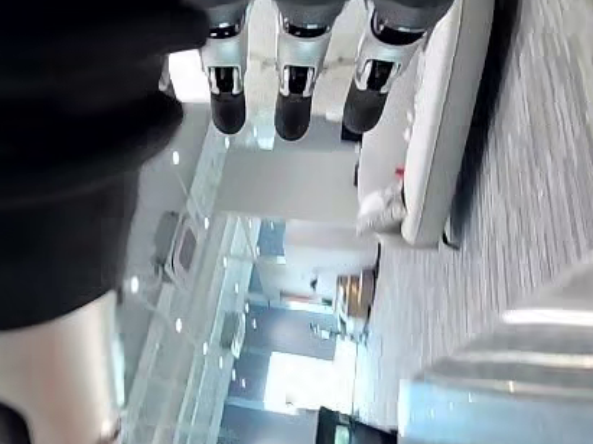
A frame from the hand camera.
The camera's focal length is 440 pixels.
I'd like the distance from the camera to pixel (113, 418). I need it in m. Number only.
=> 0.101
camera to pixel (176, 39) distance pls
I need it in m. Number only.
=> 0.055
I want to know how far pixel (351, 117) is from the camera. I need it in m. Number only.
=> 0.174
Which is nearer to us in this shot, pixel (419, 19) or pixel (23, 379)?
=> pixel (23, 379)
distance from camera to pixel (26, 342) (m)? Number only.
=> 0.070
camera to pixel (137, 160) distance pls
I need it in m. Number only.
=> 0.060
